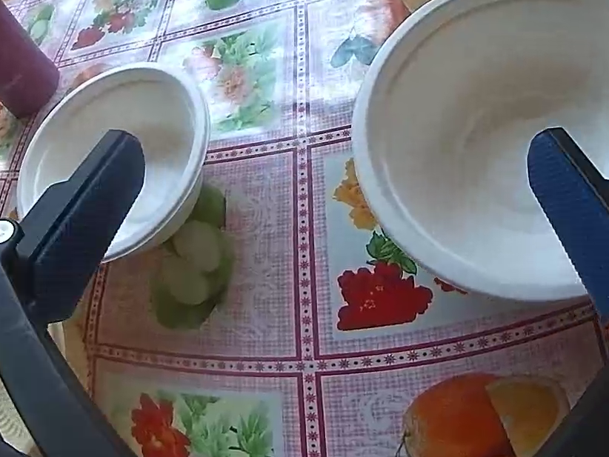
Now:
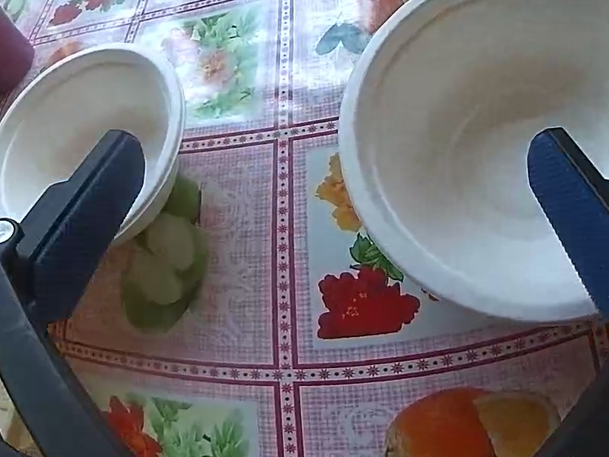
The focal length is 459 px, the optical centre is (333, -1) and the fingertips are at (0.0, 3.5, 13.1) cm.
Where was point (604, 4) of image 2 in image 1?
[602, 9]
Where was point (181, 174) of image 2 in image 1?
[206, 183]
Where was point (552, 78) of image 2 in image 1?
[553, 84]
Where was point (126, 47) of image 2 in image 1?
[149, 66]
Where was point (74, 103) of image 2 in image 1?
[99, 122]
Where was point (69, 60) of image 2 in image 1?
[94, 81]
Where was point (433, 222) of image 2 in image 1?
[445, 218]
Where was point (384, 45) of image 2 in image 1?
[391, 55]
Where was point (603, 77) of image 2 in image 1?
[602, 82]
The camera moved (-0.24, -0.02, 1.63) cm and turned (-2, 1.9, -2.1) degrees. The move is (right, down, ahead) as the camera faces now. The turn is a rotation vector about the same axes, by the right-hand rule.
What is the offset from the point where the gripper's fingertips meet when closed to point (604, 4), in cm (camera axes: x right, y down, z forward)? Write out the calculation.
In image 1: (602, 9)
Lens distortion: too large to triangulate
Depth by eye ≈ 17.9 cm
Right of the camera ≈ 12.1 cm
Down from the camera ≈ 0.2 cm
Offset = (right, down, depth) − fingertips = (12.1, 0.2, 17.9) − (0.0, 3.5, 13.1) = (12.1, -3.3, 4.8) cm
Between the fingers? no
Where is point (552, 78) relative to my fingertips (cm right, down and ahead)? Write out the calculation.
In image 1: (553, 84)
Lens distortion: noticeable, but triangulation still works here
Corrected for the turn = (553, 84) rotated by (2, -1.9, 2.1) degrees = (530, 74)
Parallax in x = 530 − 552 = -22 px
Pixels from centre = 530 − 333 = 197 px
Depth = (focal length × move right − pixels from centre × move ahead) / parallax = (459 × (-0.24) − 197 × 1.63) / (-22) = (-110.16 − 321.11) / (-22) = -431.27 / (-22) = 19.6 cm
Right of the camera ≈ 10.3 cm
Down from the camera ≈ 3.7 cm
Offset = (right, down, depth) − fingertips = (10.3, 3.7, 19.6) − (0.0, 3.5, 13.1) = (10.3, 0.2, 6.5) cm
Between the fingers? no
